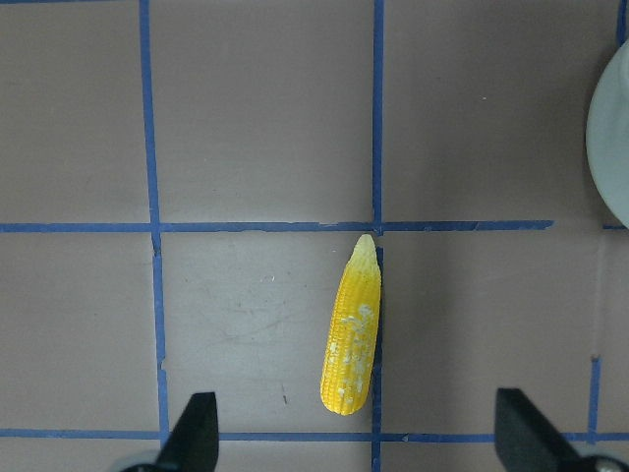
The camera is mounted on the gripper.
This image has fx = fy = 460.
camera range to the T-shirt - Not found
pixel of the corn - (354, 334)
